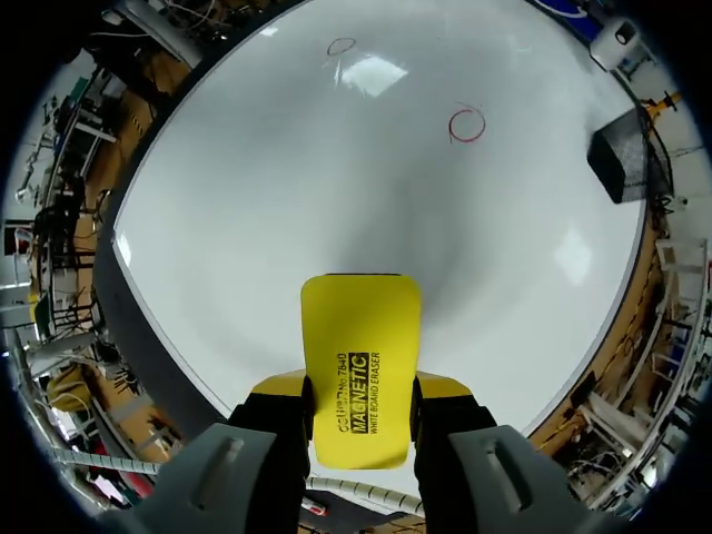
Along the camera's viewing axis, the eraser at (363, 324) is 8.6 cm out.
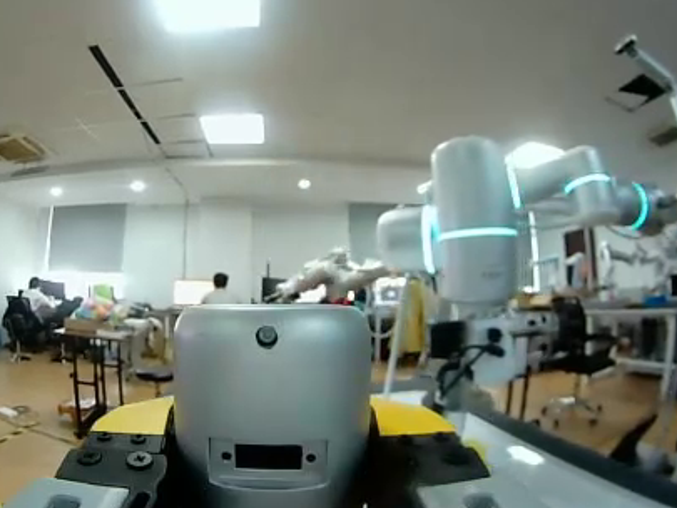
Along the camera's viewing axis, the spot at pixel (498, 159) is 37.8 cm out.
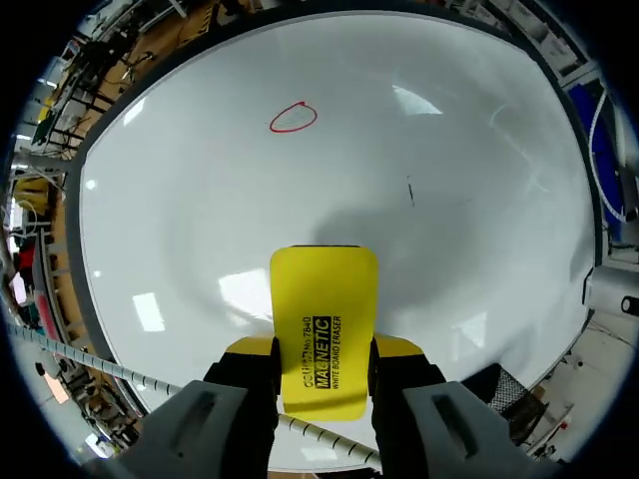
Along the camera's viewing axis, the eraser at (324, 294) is 8.6 cm out.
